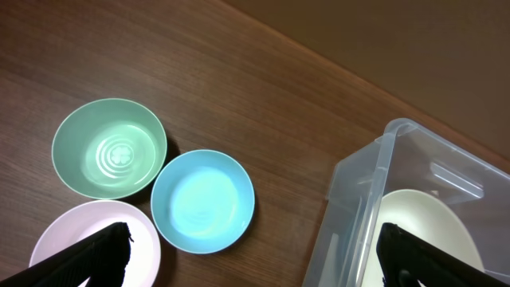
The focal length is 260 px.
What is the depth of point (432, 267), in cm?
6.7
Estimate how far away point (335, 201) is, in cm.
35.5
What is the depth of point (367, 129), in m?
0.449
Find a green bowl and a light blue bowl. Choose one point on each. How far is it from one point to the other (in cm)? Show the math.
Green bowl: pixel (108, 148), depth: about 33.6 cm
Light blue bowl: pixel (202, 199), depth: about 34.7 cm
Offset across the image: about 13.9 cm
Depth offset = 34.7 - 33.6 = 1.1 cm
Distance = sqrt(offset across the image^2 + depth offset^2) = sqrt(13.9^2 + 1.1^2) = 13.9 cm
